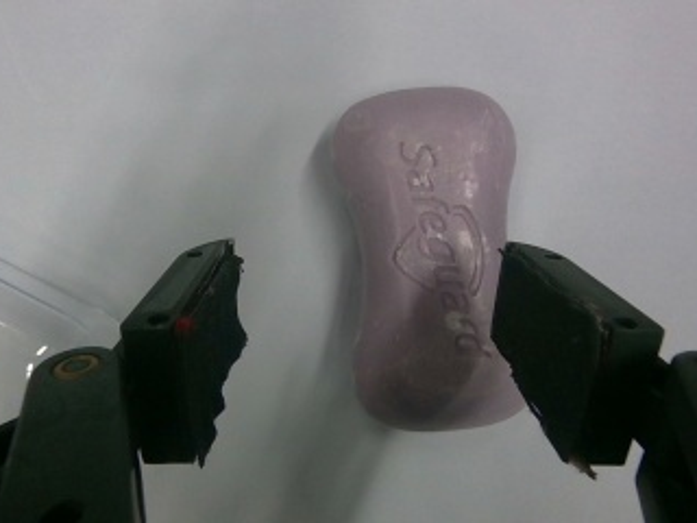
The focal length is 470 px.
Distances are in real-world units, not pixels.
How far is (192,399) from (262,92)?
11.1cm

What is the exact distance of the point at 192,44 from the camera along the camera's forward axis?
0.503ft

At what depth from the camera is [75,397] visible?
6.0 cm

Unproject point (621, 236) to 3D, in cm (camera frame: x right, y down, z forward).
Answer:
(8.6, -0.8, 15.3)

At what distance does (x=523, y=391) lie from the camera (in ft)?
0.289

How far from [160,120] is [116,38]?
0.033 m

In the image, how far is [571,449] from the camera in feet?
0.241

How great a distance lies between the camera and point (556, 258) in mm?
93

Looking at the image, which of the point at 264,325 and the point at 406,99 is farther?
the point at 264,325

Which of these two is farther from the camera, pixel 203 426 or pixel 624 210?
pixel 624 210

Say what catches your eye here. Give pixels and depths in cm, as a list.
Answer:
- pale lilac soap bar (430, 262): 12.0 cm

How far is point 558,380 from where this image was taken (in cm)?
7.8

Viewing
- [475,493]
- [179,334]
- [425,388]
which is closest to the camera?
[179,334]

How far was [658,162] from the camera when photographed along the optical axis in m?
0.155

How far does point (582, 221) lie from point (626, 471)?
0.079m

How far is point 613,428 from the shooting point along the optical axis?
0.071m

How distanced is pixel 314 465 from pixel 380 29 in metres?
0.141

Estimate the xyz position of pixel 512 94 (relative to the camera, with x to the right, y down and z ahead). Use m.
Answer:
(0.053, -0.054, 0.155)
